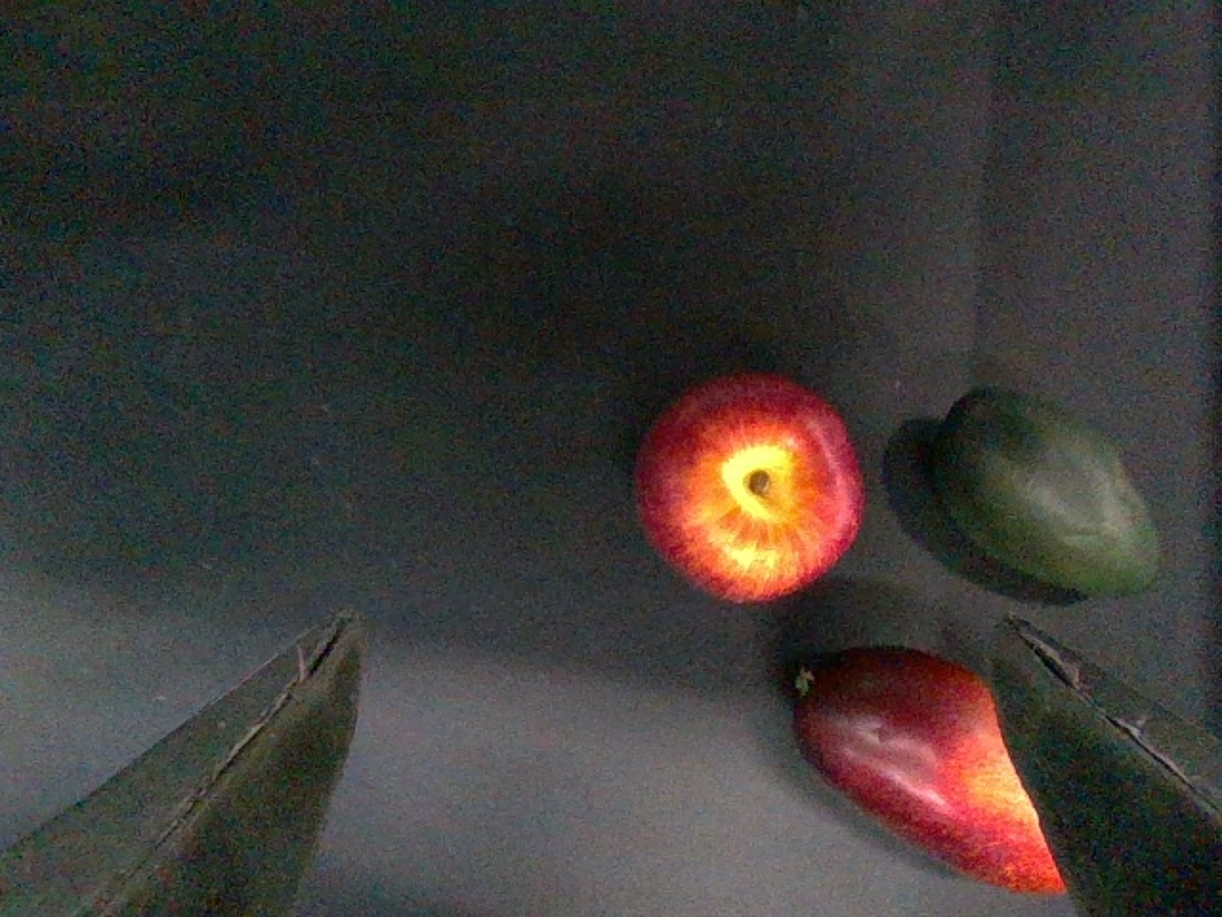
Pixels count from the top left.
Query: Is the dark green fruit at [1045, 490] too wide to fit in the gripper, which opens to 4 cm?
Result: yes
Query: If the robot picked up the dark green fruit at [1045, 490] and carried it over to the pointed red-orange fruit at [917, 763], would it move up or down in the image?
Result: down
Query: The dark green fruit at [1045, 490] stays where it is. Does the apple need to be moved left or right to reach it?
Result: right
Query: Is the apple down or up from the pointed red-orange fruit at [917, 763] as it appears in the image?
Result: up
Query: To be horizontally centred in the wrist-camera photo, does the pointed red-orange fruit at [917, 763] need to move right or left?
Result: left
